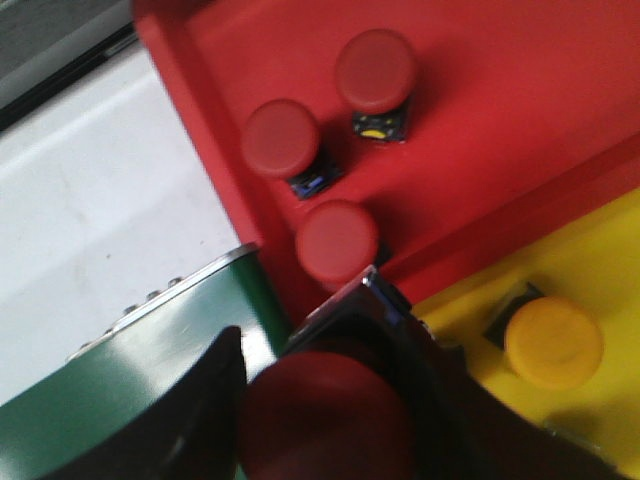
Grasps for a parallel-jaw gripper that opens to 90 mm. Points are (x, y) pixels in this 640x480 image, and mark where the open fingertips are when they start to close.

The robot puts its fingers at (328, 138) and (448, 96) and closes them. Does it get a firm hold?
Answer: No

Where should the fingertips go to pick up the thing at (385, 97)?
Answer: [[337, 53], [423, 129]]

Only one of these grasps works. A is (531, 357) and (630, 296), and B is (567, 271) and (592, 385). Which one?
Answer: B

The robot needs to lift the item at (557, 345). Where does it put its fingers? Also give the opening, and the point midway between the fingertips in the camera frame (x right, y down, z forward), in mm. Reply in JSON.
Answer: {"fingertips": [[503, 388], [573, 279]], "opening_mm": 62, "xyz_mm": [105, 50, 236]}

